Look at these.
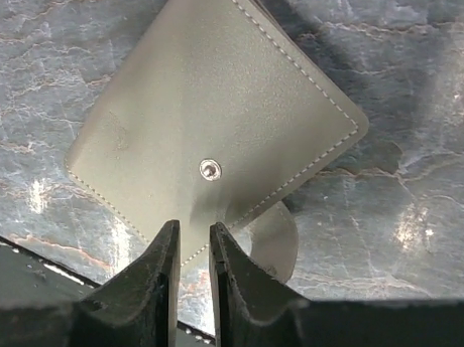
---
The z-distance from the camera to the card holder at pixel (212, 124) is 13.7 cm.
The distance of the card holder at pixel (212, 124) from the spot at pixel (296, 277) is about 7.9 cm.
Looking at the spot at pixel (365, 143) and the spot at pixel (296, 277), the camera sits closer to the spot at pixel (365, 143).
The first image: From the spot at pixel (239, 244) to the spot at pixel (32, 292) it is 17.3 cm.
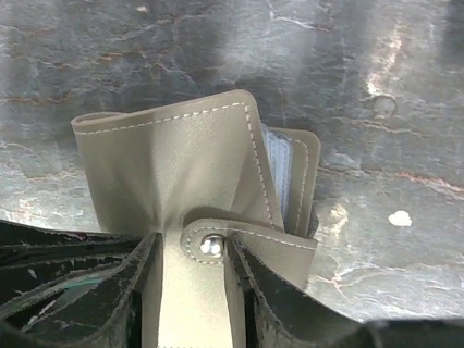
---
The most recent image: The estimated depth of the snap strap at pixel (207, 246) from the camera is 14.8 cm.
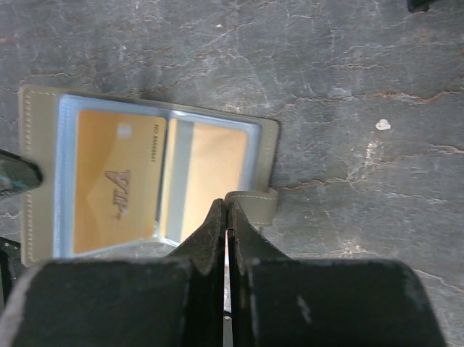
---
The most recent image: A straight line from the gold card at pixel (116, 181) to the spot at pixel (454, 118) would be 19.1 cm long.
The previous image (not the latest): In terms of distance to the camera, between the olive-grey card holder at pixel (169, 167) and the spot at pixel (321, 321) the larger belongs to the olive-grey card holder at pixel (169, 167).
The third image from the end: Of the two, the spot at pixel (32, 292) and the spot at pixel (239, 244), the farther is the spot at pixel (32, 292).
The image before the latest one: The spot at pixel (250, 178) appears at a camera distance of 13.8 cm.
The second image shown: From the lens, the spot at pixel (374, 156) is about 14.5 cm away.
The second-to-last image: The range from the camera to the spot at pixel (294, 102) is 14.3 cm.
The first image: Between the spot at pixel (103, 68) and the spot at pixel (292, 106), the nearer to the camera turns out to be the spot at pixel (292, 106).
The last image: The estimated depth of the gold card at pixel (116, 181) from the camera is 17.3 cm.
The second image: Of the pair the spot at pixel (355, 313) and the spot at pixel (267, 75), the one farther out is the spot at pixel (355, 313).
